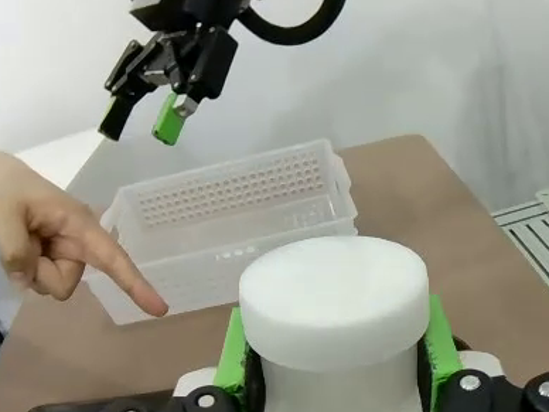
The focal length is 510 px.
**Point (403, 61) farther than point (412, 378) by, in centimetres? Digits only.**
121.7

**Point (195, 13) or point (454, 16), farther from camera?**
point (454, 16)

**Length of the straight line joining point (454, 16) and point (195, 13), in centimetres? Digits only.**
110.4

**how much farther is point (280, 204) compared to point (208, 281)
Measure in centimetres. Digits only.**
17.9

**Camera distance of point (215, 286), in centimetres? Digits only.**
51.3

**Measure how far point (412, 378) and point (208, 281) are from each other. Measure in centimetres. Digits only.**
39.1

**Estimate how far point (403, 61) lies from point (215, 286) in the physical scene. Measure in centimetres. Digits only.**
104.8

